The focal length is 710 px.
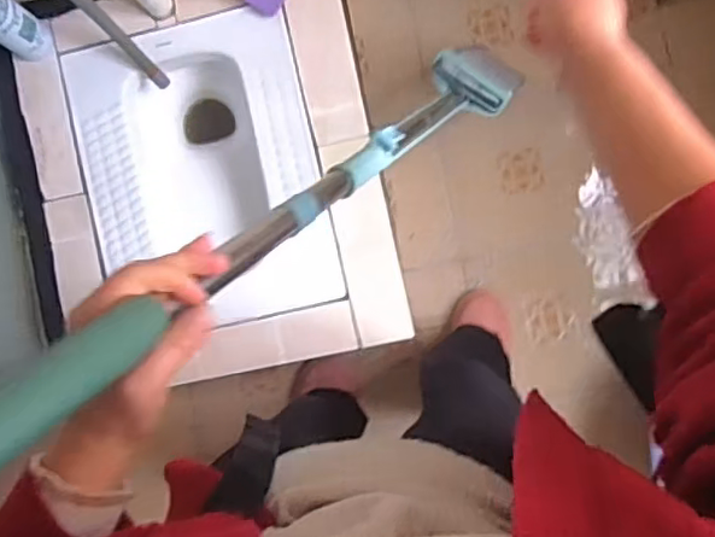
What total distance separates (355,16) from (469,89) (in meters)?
0.441

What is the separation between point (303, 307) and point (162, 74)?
50.7 cm

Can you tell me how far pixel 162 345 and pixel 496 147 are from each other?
45.63 inches

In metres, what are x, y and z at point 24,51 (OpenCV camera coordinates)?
(-0.586, -0.382, 1.224)

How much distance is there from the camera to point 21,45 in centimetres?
120.8

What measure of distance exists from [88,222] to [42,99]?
245 mm

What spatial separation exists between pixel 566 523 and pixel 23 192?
49.44 inches

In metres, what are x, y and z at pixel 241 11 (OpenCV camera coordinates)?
(-0.208, -0.461, 1.261)

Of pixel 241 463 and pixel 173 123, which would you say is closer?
pixel 241 463

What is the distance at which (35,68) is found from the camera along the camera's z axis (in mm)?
1290

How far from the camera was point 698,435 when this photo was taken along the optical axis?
34.6 centimetres

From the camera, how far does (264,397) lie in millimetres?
1467

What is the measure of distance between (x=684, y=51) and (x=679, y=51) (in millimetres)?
10

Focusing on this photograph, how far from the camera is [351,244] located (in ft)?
4.139

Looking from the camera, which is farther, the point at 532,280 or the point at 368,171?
the point at 532,280

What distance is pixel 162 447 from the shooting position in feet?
4.762

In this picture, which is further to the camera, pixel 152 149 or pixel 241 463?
pixel 152 149

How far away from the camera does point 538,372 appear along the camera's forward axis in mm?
1376

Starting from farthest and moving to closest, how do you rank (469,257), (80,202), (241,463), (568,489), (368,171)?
(469,257) → (80,202) → (368,171) → (241,463) → (568,489)

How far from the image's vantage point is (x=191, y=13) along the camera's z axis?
126.6 cm

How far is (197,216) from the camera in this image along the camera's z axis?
142.0 centimetres

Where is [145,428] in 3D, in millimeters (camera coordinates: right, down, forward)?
(-115, 86, 380)

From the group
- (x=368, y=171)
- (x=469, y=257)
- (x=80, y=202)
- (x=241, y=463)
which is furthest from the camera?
(x=469, y=257)
